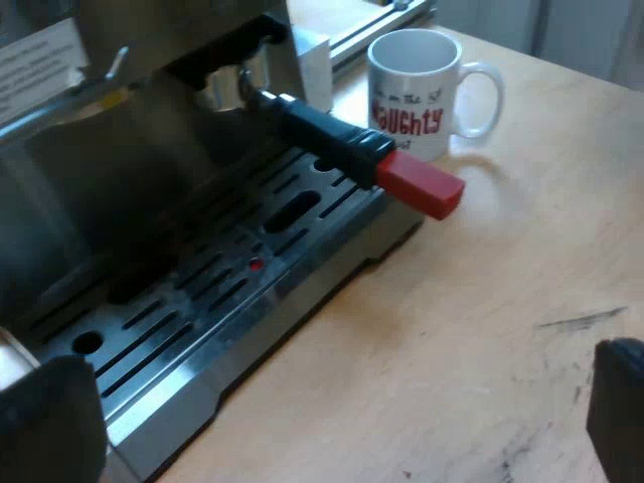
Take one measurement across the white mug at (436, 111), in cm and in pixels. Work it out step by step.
Actual size ≈ 11.3 cm
Edge pixels: (436, 31), (436, 157)
Size in pixels = 157 − 31 = 126 px
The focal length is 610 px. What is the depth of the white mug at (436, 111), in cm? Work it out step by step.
Depth = focal length × actual size / size in pixels = 610 × 11.3 / 126 = 54.7 cm
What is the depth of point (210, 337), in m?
0.381
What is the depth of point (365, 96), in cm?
66.5
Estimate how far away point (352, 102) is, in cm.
65.8
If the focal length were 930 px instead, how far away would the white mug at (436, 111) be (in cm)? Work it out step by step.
Depth = focal length × actual size / size in pixels = 930 × 11.3 / 126 = 83.4 cm
